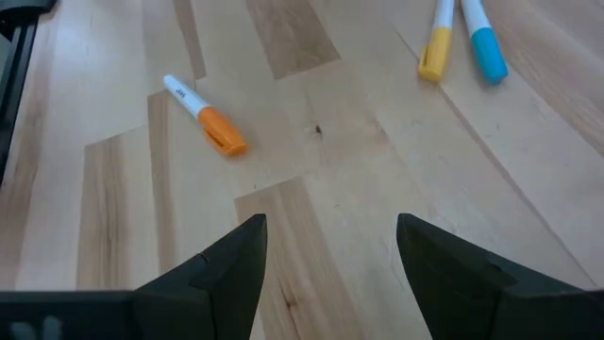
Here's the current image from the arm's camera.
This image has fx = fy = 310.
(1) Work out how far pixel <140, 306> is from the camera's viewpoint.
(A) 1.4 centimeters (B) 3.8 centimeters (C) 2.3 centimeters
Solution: (B) 3.8 centimeters
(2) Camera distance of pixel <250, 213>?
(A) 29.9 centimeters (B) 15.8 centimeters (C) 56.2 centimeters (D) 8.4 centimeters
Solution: (B) 15.8 centimeters
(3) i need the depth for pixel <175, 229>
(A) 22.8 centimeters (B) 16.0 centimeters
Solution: (B) 16.0 centimeters
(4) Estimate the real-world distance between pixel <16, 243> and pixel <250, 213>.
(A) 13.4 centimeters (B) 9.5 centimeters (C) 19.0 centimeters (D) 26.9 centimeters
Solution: (A) 13.4 centimeters
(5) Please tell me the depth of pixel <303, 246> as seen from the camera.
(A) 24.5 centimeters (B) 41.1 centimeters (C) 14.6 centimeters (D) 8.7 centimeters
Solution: (C) 14.6 centimeters
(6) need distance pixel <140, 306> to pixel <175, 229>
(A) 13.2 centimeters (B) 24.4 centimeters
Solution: (A) 13.2 centimeters
